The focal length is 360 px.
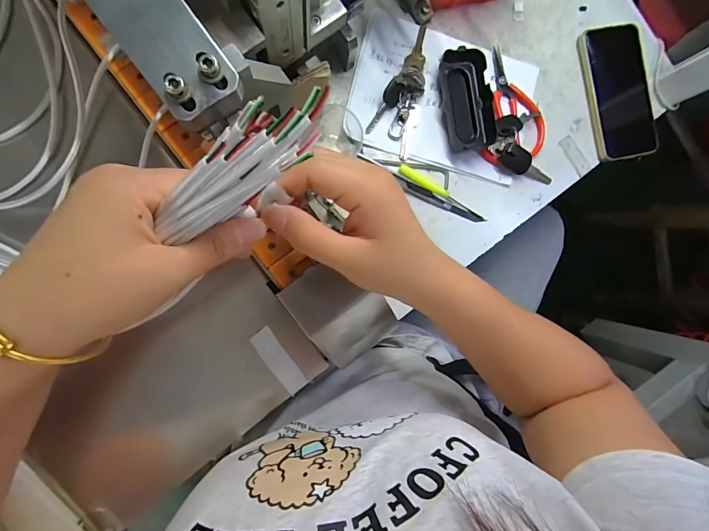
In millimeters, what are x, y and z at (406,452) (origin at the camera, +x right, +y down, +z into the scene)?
(30, 108, 205)

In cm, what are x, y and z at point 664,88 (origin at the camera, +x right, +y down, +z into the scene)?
(39.2, -22.3, 44.8)

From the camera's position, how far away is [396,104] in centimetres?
40.4

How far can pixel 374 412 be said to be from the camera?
12.07 inches

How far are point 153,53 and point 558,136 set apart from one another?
437mm

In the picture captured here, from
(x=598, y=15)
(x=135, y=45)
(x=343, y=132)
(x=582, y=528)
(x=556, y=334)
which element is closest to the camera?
(x=582, y=528)

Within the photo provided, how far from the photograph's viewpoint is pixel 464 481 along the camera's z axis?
18.5 centimetres

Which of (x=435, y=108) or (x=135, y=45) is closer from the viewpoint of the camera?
(x=135, y=45)

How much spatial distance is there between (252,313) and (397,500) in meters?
0.275

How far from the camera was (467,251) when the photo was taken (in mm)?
425

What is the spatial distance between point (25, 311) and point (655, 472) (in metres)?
0.307

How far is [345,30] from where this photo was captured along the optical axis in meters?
0.354

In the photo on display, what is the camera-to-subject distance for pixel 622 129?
48.8 centimetres

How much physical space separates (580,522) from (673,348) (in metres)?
0.843

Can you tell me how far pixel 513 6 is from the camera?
1.396 feet

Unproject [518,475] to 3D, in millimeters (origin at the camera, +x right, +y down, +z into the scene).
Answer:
(88, 113, 191)

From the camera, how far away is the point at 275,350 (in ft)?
0.914

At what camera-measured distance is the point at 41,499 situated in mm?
251

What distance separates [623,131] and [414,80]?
1.035 feet

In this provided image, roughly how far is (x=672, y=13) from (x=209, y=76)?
87.6cm

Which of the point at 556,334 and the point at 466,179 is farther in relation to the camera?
the point at 466,179

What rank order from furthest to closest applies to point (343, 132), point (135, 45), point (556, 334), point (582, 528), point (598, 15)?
point (598, 15), point (343, 132), point (556, 334), point (135, 45), point (582, 528)

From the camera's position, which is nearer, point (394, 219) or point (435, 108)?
point (394, 219)
